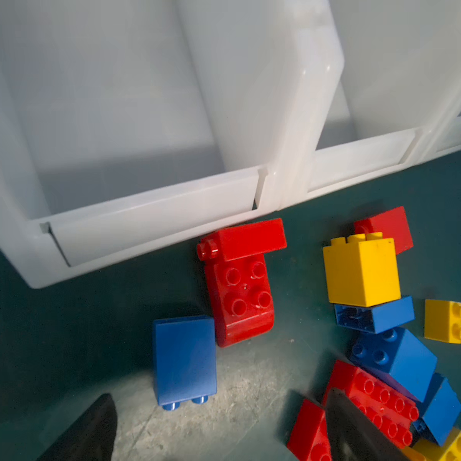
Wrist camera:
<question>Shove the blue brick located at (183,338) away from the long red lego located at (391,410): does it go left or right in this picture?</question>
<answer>left</answer>
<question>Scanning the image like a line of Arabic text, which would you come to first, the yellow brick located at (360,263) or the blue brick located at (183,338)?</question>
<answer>the yellow brick</answer>
